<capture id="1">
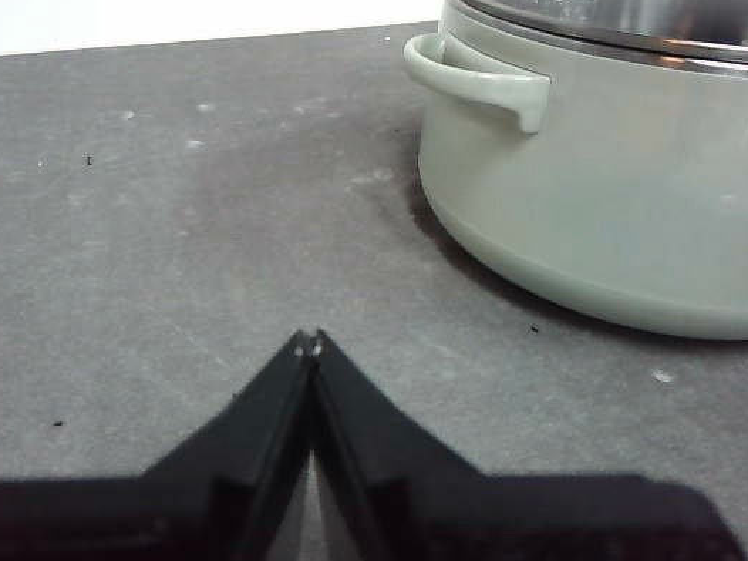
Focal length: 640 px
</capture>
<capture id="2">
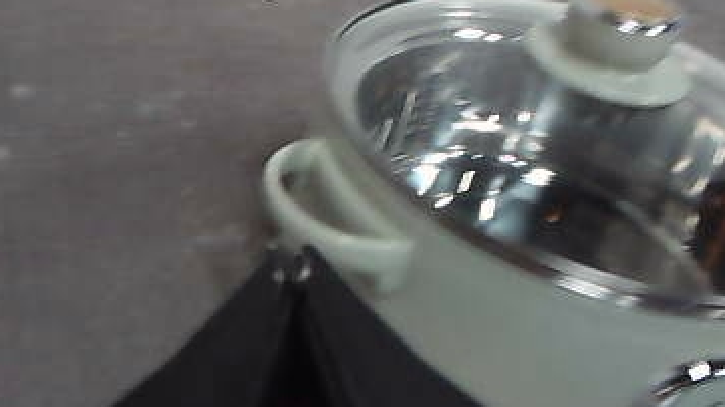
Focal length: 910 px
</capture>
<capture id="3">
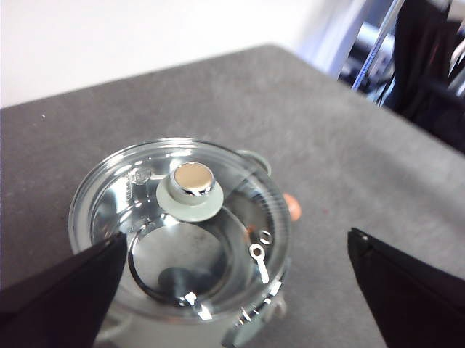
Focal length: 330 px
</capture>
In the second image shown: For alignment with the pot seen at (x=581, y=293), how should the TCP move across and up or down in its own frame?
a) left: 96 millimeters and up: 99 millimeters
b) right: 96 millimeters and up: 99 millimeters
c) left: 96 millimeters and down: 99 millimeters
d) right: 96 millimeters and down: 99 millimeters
d) right: 96 millimeters and down: 99 millimeters
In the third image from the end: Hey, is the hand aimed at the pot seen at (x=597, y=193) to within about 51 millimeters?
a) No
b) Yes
a) No
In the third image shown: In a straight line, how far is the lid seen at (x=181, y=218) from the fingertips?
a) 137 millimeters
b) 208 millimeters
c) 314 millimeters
b) 208 millimeters
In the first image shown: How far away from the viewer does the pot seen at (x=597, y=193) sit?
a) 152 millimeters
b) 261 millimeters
b) 261 millimeters
